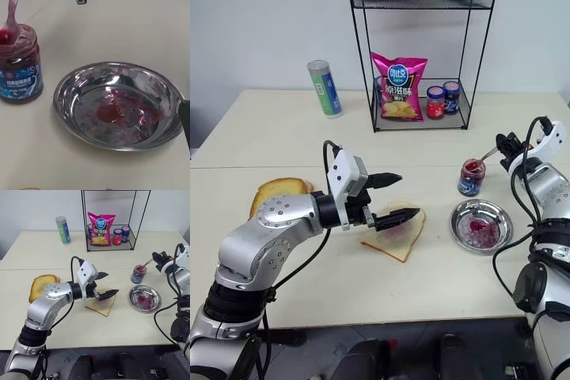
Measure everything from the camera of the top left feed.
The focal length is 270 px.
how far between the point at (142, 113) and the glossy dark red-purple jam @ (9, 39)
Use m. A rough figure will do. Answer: 0.16m
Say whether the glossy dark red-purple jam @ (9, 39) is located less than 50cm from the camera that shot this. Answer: yes
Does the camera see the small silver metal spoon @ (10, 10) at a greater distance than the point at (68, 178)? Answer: yes
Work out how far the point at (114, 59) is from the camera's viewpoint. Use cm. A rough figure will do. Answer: 39cm
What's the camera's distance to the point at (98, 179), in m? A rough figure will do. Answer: 0.24m
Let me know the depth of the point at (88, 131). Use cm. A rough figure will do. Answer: 28cm
